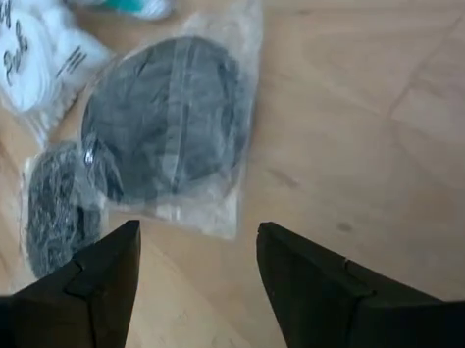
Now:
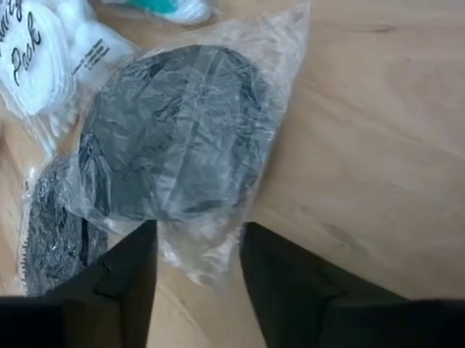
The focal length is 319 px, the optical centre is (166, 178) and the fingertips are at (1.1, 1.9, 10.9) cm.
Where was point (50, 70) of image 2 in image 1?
[37, 72]
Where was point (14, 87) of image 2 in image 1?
[7, 86]
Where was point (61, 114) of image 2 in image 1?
[50, 110]
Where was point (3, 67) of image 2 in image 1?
out of view
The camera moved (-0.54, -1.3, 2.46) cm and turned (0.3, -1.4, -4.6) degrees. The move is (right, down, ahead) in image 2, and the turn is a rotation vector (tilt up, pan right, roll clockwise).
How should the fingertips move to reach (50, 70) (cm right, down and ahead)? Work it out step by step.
Match in image 1: (37, 72)
Lens distortion: small
Corrected for the turn = (37, 72) rotated by (-0.3, 1.4, 4.6) degrees = (55, 65)
Parallax in x = 55 - 50 = 5 px, too small to triangulate
Estimated depth: about 16.8 cm
Right of the camera = (x - centre x) * depth / focal length = (50 - 166) * 16.8 / 319 = -6.1 cm
Down from the camera = (y - centre y) * depth / focal length = (70 - 178) * 16.8 / 319 = -5.7 cm
From the fingertips = (right, down, depth) - fingertips = (-6.1, -5.7, 16.8) - (1.1, 1.9, 10.9) = (-7.2, -7.6, 5.9) cm
Between the fingers? no
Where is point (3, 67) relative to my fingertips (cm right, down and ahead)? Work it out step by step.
Match in image 1: out of view, so can't triangulate
Estimated depth: about 19.5 cm
Right of the camera: about -10.1 cm
Down from the camera: about -6.9 cm
From the fingertips = (right, down, depth) - fingertips = (-10.1, -6.9, 19.5) - (1.1, 1.9, 10.9) = (-11.2, -8.8, 8.6) cm
Between the fingers? no
